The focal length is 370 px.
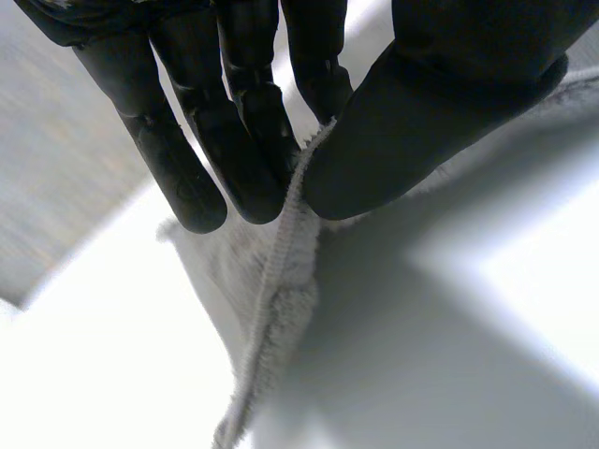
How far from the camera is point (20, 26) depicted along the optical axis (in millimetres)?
500

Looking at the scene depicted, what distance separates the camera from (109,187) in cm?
60.8

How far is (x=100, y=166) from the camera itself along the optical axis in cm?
59.4

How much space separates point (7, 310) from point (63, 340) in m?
0.248

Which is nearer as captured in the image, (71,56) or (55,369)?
(55,369)

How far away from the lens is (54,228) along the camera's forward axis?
1.939ft

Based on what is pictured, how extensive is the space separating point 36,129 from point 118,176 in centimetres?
12.7

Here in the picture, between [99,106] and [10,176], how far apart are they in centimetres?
16.7

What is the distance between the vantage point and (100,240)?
0.616 m

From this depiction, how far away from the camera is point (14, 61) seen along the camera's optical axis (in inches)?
20.01

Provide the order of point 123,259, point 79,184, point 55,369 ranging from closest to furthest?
point 55,369
point 123,259
point 79,184

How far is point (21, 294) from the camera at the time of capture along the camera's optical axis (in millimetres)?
597

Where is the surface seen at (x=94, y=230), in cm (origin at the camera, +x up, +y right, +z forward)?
(-0.5, -34.7, 61.7)

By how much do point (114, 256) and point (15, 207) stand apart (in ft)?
0.675

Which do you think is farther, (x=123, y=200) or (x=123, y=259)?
(x=123, y=200)

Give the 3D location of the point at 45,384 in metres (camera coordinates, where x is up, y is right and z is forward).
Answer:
(-0.156, -0.252, 0.360)

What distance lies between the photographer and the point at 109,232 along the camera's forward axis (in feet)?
2.036
